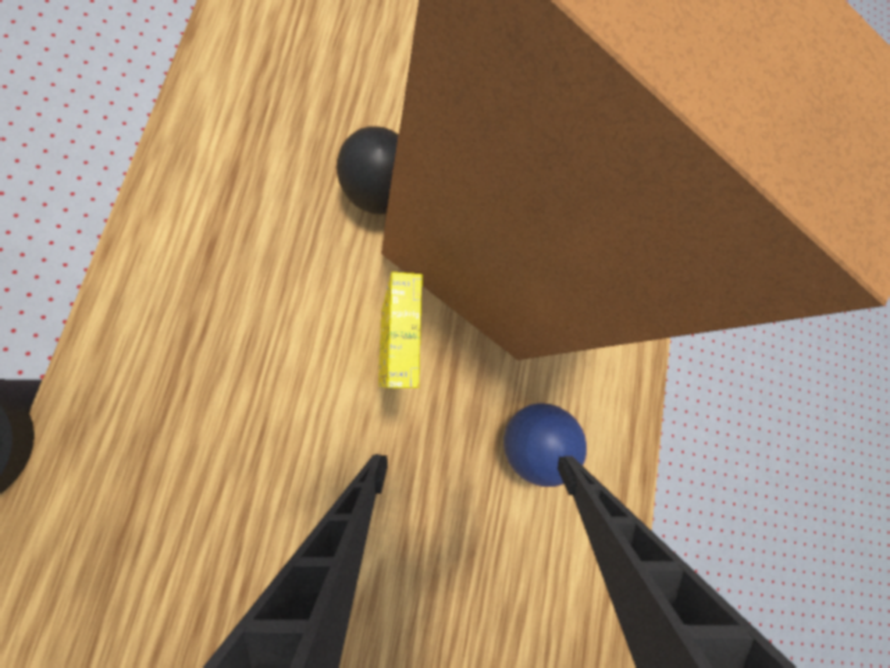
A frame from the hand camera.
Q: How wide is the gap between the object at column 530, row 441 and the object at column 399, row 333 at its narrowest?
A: 9 centimeters.
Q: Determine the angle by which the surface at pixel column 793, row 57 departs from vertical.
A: 90°.
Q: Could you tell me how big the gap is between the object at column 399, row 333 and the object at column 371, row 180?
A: 8 centimeters.
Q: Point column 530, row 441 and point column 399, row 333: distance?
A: 14 centimeters.
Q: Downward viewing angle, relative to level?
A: 75°.
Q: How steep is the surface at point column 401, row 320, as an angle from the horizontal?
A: 0°.
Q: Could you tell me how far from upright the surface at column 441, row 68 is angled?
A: 0°.
